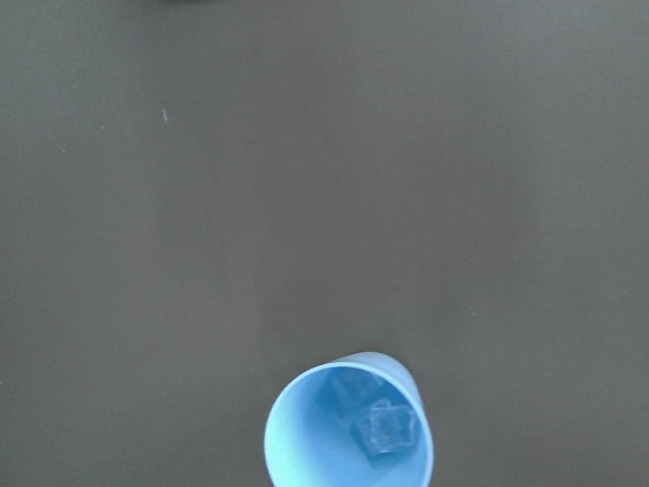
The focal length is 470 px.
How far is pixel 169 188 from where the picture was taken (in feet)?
1.075

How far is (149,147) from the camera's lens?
333mm

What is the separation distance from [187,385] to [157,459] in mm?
56

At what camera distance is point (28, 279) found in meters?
0.354

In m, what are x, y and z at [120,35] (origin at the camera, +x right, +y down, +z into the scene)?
(-0.151, -0.152, 0.343)

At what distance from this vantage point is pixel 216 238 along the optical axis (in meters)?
0.317

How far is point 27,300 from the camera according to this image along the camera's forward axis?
35.3 centimetres

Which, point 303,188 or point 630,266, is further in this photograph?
point 303,188

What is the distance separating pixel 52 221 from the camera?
0.350 metres

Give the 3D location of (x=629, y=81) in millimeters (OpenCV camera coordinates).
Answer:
(169, -89, 260)

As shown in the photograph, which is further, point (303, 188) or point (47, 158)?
point (47, 158)

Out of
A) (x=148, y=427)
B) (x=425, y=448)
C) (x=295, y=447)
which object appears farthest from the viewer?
(x=148, y=427)

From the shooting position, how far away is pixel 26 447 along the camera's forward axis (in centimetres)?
34.8

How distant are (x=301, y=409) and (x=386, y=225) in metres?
0.118

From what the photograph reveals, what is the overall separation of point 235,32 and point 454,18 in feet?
0.474

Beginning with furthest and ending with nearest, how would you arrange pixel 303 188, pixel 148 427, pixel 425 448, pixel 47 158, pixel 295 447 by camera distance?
1. pixel 47 158
2. pixel 148 427
3. pixel 303 188
4. pixel 295 447
5. pixel 425 448

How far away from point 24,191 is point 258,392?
0.237 m

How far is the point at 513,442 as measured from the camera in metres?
0.267

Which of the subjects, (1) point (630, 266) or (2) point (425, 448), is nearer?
(2) point (425, 448)

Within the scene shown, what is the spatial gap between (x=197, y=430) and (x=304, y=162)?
19.3cm

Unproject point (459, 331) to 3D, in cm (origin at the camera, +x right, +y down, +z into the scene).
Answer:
(7.9, 5.3, 27.7)

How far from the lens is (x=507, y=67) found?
276mm

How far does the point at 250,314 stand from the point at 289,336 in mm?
30
